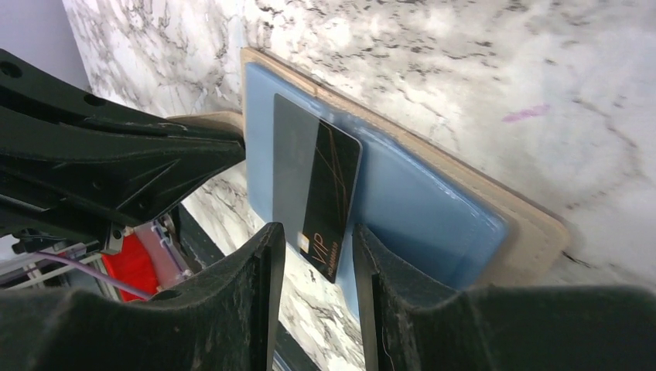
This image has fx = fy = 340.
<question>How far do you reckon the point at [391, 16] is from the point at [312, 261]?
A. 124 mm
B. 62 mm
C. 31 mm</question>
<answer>A</answer>
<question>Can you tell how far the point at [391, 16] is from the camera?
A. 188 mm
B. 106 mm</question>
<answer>B</answer>
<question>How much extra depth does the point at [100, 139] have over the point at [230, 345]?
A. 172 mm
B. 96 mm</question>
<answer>B</answer>
